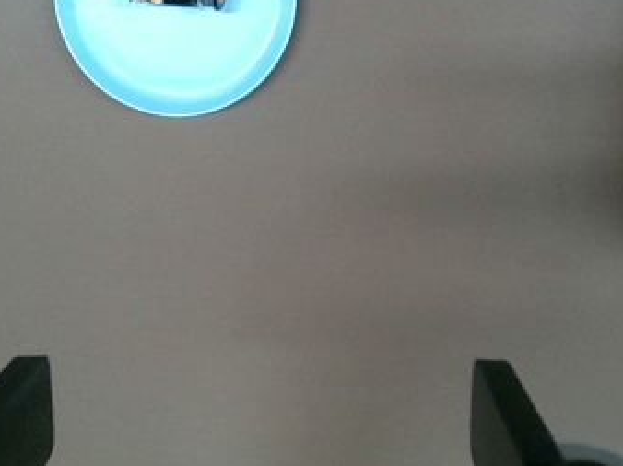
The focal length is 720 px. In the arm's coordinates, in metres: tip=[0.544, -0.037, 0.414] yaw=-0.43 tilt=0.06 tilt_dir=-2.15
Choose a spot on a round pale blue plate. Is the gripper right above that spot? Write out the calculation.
Round pale blue plate: pixel (163, 58)
Where the gripper would land: (298, 132)
Gap right in the image ≈ -0.106 m
Gap up in the image ≈ 0.063 m
Image right, in the arm's axes = (cos(yaw), sin(yaw)) = (cos(-0.43), sin(-0.43)) = (0.909, -0.417)
Image up, in the arm's axes = (-sin(yaw), cos(yaw)) = (0.417, 0.909)
Move = gap right * image right + gap up * image up = -0.106 * (0.909, -0.417) + 0.063 * (0.417, 0.909) = (-0.070, 0.101) m
New position = tip + move = (0.544, -0.037) + (-0.070, 0.101) = (0.474, 0.064) m
Length of the move = sqrt((-0.070)^2 + 0.101^2) = 0.123 m
Lined up (within 0.02 m)? 0.123 >= 0.02, so no
